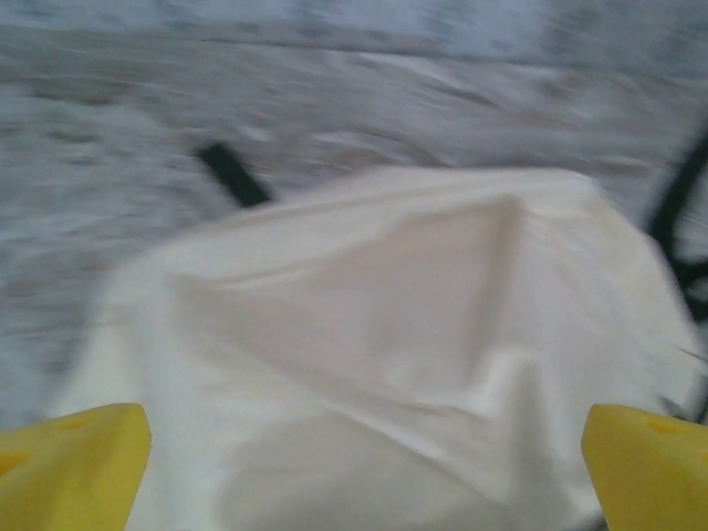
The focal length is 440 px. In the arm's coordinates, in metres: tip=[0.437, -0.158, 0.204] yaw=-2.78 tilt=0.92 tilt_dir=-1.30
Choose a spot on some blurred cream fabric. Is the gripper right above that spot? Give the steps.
Blurred cream fabric: at (387, 365)
Spot straight below the gripper: (331, 460)
Offset right in the picture ≈ 0.029 m
Offset up in the picture ≈ 0.049 m
Picture right, in the arm's axes = (cos(yaw), sin(yaw)) = (cos(-2.78), sin(-2.78)) = (-0.935, -0.354)
Picture up, in the arm's axes = (-sin(yaw), cos(yaw)) = (0.354, -0.935)
Move = offset right · picture right + offset up · picture up = 0.029 · (-0.935, -0.354) + 0.049 · (0.354, -0.935) = (-0.010, -0.056) m
Target = tip + move = (0.437, -0.158) + (-0.010, -0.056) = (0.427, -0.214) m
Length of the move = √((-0.010)² + (-0.056)²) = 0.057 m
Lined up (within 0.02 m)? 0.057 ≥ 0.02, so no
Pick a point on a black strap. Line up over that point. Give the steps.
Black strap: at (232, 174)
Spot straight below the gripper: (331, 460)
Offset right in the picture ≈ -0.082 m
Offset up in the picture ≈ 0.202 m
Picture right, in the arm's axes = (cos(yaw), sin(yaw)) = (cos(-2.78), sin(-2.78)) = (-0.935, -0.354)
Picture up, in the arm's axes = (-sin(yaw), cos(yaw)) = (0.354, -0.935)
Move = offset right · picture right + offset up · picture up = -0.082 · (-0.935, -0.354) + 0.202 · (0.354, -0.935) = (0.148, -0.160) m
Target = tip + move = (0.437, -0.158) + (0.148, -0.160) = (0.585, -0.318) m
Length of the move = √(0.148² + (-0.160)²) = 0.218 m
Lined up already (within 0.02 m)? 0.218 ≥ 0.02, so no
